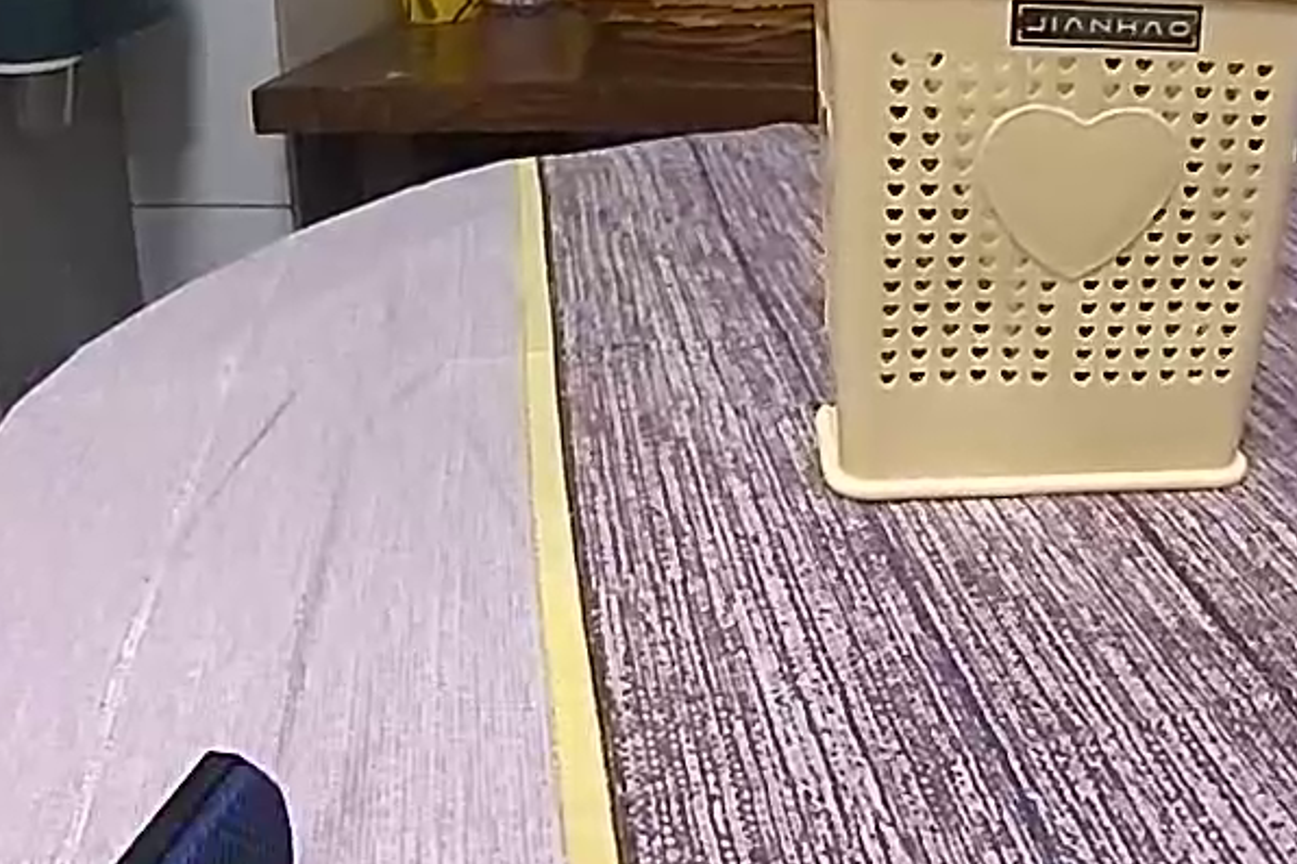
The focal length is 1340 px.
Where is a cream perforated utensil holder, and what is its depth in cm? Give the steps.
Pixel: (1054, 199)
Edges: (824, 226), (1281, 220)
Size in the image = √((1281 - 824)² + (226 - 220)²) = 457 px
Actual size ≈ 13.2 cm
Distance from the camera = focal length · actual size / size in the image = 1340 · 13.2 / 457 = 38.7 cm
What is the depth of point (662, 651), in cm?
32.3
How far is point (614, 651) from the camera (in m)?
0.32
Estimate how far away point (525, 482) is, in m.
0.40
